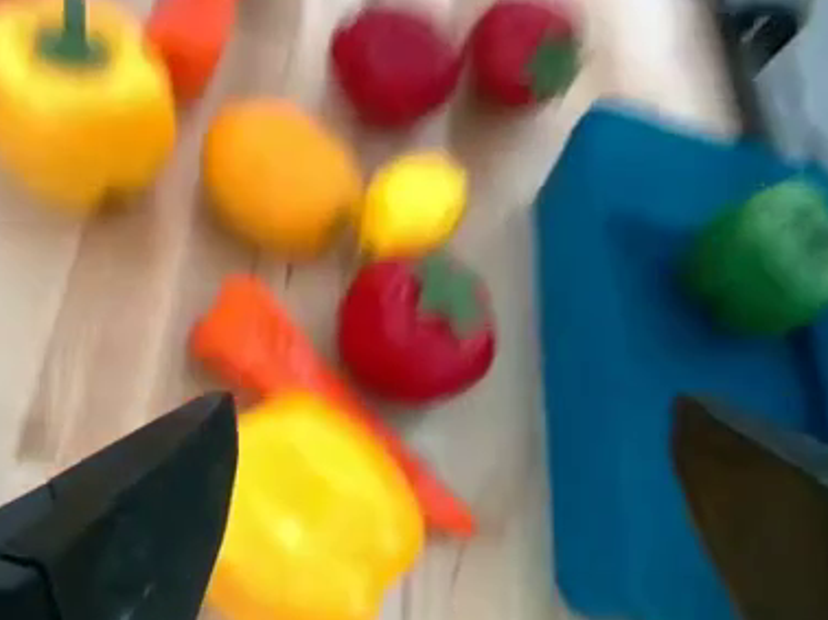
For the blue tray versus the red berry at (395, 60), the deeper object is the blue tray.
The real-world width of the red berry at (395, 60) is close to 0.06 metres.
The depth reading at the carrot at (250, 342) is 0.29 metres.
